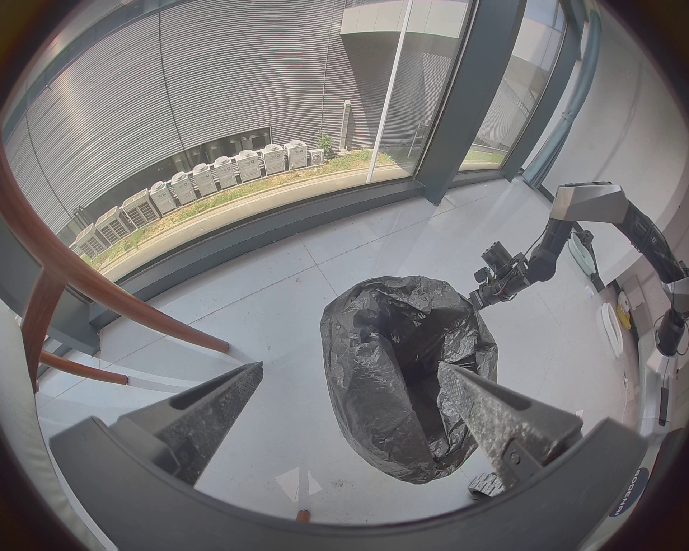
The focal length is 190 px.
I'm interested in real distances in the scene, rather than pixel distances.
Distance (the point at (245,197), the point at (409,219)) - 24 inches
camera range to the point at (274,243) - 22 inches
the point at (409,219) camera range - 28 inches
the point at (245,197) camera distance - 19 inches
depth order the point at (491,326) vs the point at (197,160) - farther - the point at (491,326)
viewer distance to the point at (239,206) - 19 inches
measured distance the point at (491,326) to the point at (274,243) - 30 inches
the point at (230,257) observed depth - 19 inches
